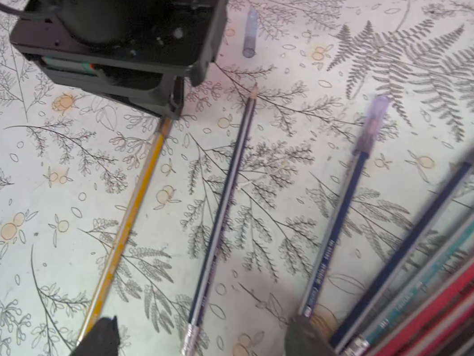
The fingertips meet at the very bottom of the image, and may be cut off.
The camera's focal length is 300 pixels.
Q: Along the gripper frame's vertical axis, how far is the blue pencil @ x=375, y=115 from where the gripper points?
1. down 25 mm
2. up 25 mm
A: 2
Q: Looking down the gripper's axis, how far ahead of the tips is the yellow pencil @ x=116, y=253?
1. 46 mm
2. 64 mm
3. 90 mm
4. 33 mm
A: 3
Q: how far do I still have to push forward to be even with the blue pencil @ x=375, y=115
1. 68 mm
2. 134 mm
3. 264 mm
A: 2
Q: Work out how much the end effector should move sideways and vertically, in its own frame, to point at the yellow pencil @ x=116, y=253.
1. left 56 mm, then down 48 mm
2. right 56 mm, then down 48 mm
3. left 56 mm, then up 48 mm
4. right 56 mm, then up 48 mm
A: 1
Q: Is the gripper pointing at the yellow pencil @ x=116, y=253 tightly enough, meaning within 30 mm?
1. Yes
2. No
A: 2
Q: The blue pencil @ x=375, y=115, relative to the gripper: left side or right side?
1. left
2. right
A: 2
